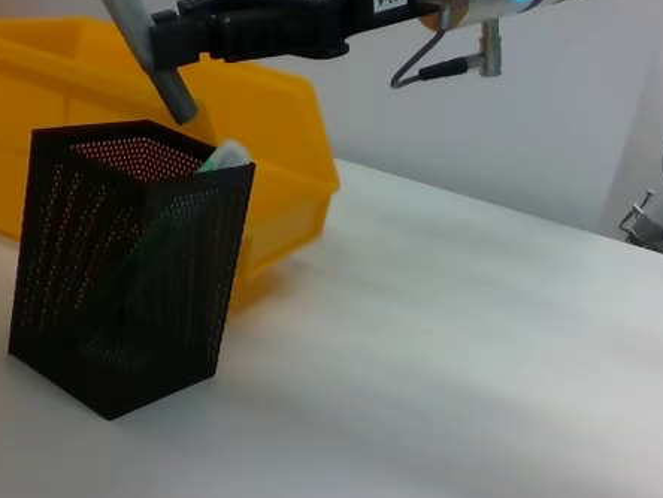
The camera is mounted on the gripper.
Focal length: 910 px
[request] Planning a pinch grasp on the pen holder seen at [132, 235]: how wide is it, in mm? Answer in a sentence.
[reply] The width of the pen holder seen at [132, 235] is 96 mm.
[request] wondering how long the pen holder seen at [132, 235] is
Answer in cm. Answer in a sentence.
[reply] Measured end to end, the pen holder seen at [132, 235] is approximately 14.2 cm.
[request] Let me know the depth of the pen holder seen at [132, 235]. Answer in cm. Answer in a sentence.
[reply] In this image, the depth of the pen holder seen at [132, 235] is roughly 36.2 cm.
